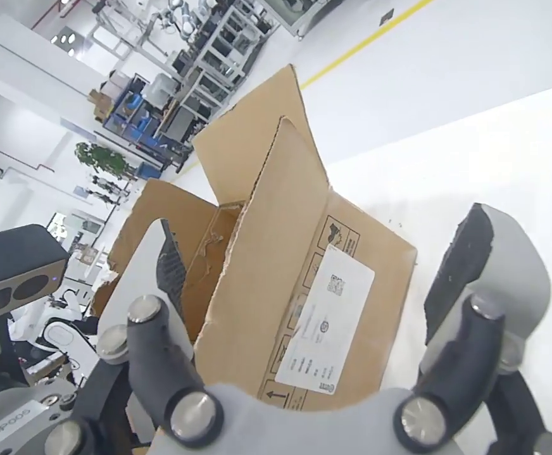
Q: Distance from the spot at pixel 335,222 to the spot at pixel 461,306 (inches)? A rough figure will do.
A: ~8 inches
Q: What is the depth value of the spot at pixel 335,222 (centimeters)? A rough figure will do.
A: ~28 centimeters
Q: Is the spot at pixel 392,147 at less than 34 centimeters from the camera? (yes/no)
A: no
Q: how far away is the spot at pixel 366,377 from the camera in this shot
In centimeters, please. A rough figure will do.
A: ~31 centimeters
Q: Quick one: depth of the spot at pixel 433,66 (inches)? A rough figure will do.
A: ~54 inches
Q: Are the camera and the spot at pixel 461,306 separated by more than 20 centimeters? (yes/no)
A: no
